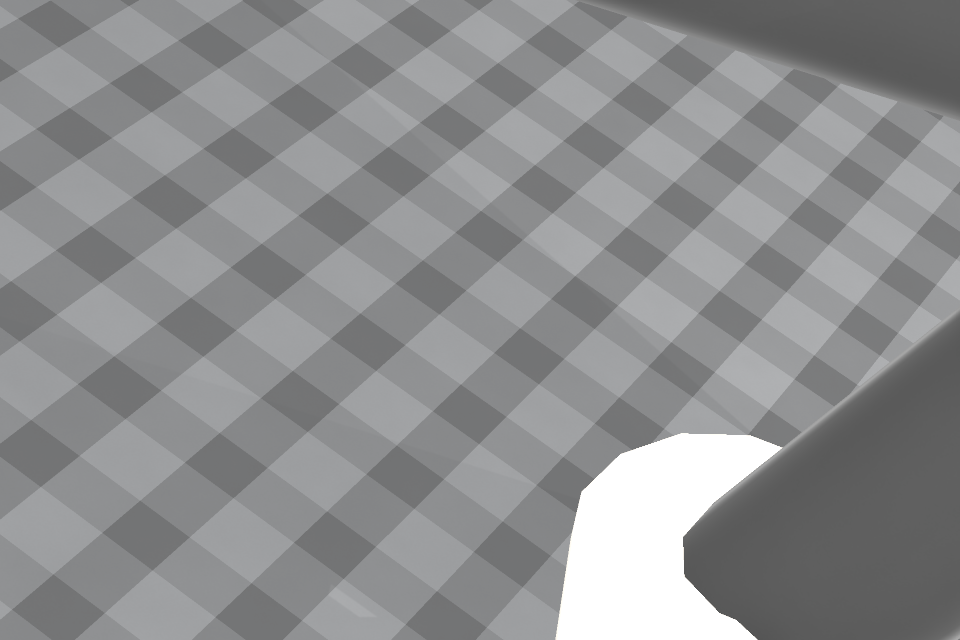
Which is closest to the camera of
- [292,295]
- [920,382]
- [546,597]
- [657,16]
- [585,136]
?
[657,16]

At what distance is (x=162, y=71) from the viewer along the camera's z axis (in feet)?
3.481

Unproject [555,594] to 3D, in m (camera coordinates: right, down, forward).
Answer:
(0.028, 0.103, 0.919)

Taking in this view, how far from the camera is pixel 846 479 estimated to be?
680 mm

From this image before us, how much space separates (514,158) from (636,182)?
60 mm

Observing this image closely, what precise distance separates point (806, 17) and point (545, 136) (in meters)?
0.541

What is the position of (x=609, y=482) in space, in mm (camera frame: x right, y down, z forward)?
(41, 51, 775)

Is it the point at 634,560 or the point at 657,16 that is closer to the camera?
the point at 657,16

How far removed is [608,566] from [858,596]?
8.7 cm

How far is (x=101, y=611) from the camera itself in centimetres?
83.7

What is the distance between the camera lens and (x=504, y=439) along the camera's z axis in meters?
0.970

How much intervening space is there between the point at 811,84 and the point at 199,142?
354 millimetres

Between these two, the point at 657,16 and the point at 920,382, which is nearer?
the point at 657,16

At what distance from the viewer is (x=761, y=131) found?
46.97 inches

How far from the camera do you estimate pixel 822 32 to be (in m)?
0.590

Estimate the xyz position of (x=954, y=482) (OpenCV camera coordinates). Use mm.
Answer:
(127, 43, 658)

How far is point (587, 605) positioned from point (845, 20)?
22.5cm

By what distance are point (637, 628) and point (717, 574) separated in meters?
0.028

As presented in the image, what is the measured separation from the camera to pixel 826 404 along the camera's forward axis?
1.058 m

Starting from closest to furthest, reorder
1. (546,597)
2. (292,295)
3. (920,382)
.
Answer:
(920,382) → (546,597) → (292,295)

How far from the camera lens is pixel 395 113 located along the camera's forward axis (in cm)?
109.9

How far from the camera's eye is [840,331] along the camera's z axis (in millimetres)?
1100

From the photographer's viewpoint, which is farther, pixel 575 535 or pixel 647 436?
pixel 647 436
